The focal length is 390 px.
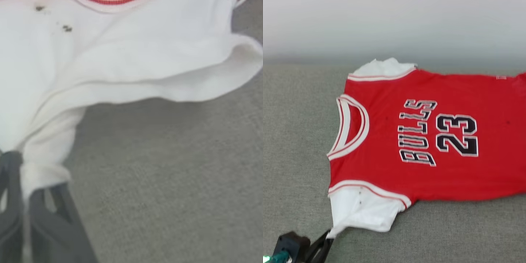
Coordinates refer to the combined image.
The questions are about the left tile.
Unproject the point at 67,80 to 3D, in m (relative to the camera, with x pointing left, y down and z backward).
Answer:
(0.023, -0.019, -0.140)

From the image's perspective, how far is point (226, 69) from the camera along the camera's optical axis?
0.166m

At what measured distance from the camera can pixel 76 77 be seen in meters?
0.141

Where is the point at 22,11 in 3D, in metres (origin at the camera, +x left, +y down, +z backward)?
(0.046, -0.052, -0.164)

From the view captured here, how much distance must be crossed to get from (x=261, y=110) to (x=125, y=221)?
0.278 ft

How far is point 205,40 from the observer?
15.9 cm

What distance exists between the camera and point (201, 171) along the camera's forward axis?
0.176 meters

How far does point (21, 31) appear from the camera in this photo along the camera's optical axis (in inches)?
6.12

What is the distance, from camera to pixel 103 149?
0.554 ft

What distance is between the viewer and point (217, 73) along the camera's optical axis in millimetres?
163

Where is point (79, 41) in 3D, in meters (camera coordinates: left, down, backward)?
(0.021, -0.037, -0.158)

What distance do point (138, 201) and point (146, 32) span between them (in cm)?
6.8

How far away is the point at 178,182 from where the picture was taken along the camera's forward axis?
17.1 cm

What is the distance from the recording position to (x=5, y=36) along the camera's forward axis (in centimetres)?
15.3

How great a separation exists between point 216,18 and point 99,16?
0.048 metres

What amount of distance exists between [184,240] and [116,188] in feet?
0.109
